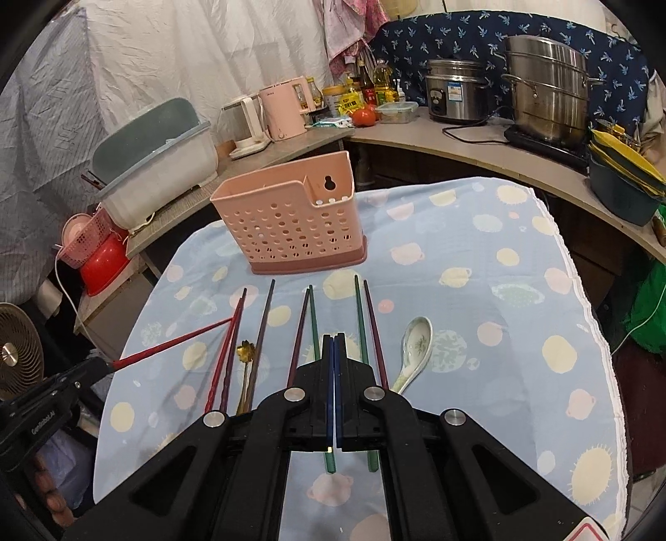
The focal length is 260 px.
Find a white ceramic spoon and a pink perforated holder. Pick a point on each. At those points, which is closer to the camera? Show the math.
White ceramic spoon: pixel (416, 339), depth ≈ 26.2 cm
Pink perforated holder: pixel (291, 220), depth ≈ 31.3 cm
Depths: 26.2 < 31.3
Closer: white ceramic spoon
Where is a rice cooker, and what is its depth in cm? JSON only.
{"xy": [453, 91], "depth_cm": 65.0}
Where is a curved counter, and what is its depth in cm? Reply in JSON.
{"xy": [478, 149], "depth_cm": 55.6}
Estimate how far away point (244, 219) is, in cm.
32.0
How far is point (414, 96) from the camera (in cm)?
109.3
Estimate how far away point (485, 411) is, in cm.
18.6
